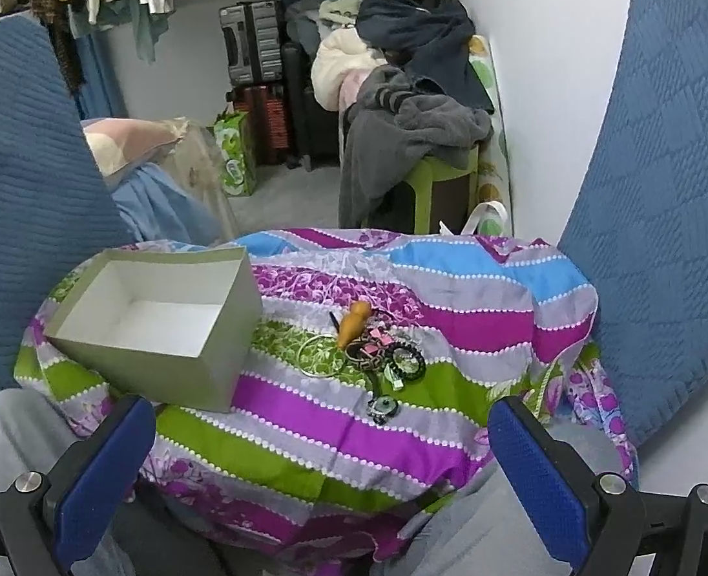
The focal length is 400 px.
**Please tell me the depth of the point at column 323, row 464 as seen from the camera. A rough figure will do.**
roughly 15 in

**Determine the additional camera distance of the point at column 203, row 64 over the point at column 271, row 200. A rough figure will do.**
roughly 14 in

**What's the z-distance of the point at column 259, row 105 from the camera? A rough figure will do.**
roughly 67 in

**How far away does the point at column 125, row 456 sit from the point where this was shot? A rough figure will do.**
roughly 3 in

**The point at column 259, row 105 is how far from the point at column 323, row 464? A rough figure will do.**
roughly 68 in

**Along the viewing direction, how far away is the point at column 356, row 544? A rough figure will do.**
roughly 20 in

